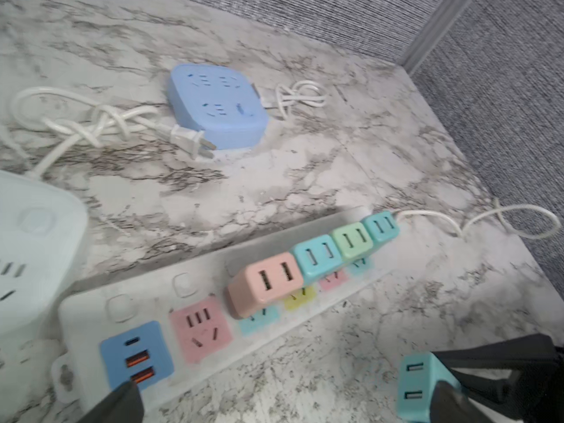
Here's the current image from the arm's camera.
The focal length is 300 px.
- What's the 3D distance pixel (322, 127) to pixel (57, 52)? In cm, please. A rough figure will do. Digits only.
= 32
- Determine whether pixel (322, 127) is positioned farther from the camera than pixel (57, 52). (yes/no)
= Yes.
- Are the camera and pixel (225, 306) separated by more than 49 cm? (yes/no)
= No.
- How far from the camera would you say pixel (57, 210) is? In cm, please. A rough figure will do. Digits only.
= 19
